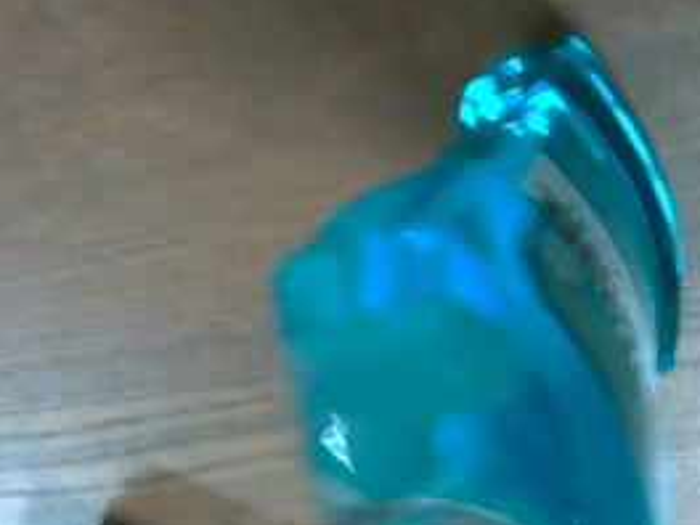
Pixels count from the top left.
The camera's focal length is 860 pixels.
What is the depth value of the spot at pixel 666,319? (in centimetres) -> 21.5 cm.
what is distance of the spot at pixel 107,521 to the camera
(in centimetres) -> 27.4 cm.
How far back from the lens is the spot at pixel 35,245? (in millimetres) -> 245 mm.
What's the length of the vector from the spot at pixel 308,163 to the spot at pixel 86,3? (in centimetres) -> 6.5 cm.
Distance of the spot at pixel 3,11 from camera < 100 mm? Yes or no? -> No.
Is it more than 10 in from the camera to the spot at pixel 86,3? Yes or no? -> No.
